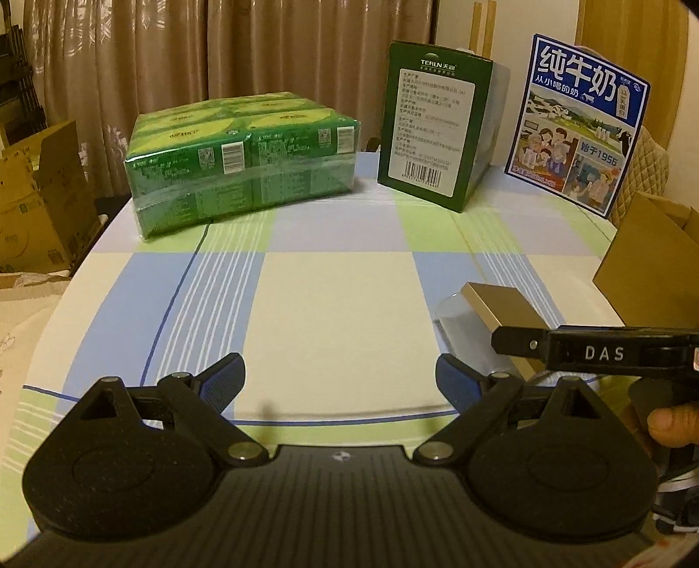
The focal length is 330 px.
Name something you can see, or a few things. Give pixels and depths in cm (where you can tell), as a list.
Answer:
- blue milk box (577, 122): 40.0 cm
- black bar marked DAS (603, 354)
- wrapped green tissue pack (245, 166): 31.5 cm
- green milk carton box (437, 127): 34.8 cm

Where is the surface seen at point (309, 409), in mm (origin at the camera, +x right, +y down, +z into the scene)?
(-20, 83, 195)

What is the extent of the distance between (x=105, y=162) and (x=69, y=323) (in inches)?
54.27

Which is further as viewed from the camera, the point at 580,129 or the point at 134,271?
the point at 580,129

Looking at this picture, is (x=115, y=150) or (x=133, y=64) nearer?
(x=133, y=64)

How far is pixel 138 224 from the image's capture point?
29.6 centimetres

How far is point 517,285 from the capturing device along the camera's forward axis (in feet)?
0.978

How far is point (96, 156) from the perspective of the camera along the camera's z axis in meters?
1.110

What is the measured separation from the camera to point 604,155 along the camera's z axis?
0.396 meters

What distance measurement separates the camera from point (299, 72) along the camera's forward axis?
1084 millimetres

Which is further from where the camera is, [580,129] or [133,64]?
[133,64]

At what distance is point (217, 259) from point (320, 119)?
0.199m

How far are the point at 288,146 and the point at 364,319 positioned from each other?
0.659 ft

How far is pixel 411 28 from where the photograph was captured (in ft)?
3.295

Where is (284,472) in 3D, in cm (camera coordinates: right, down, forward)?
(-1.1, 3.7, 5.4)

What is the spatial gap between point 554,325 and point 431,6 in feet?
4.188

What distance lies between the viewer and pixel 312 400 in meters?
0.200

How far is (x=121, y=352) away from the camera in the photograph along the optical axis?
20.7 centimetres
